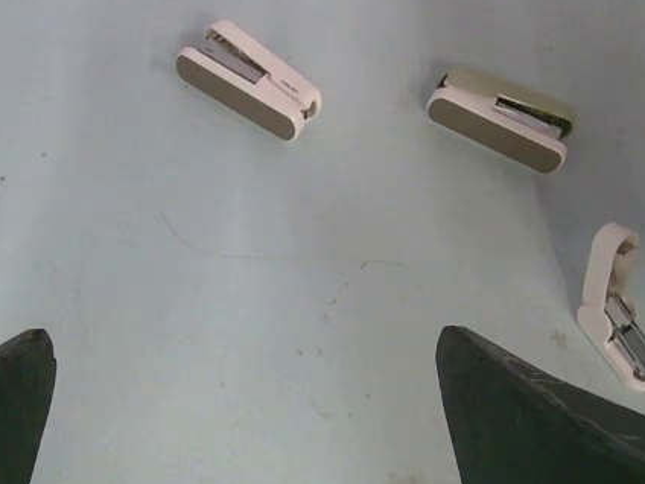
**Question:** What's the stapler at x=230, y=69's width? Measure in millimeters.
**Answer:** About 48 mm, judging by the image.

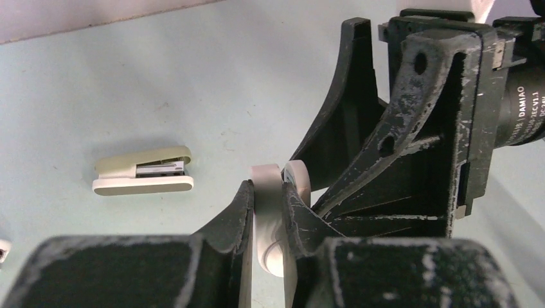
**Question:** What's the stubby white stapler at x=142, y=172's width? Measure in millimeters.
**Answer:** About 47 mm, judging by the image.

